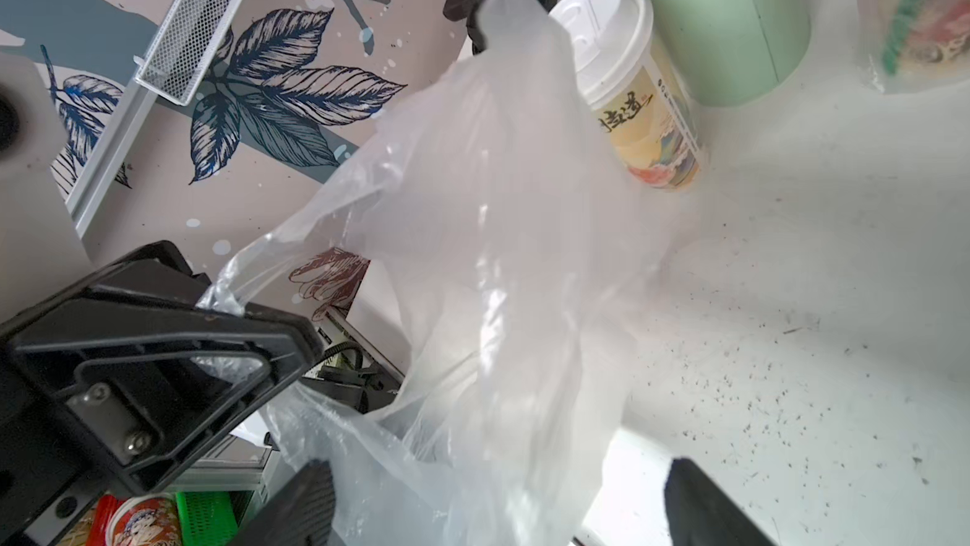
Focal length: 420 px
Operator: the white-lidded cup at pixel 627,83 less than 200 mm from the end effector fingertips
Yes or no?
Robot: No.
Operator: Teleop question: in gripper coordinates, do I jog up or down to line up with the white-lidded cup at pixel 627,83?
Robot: Up.
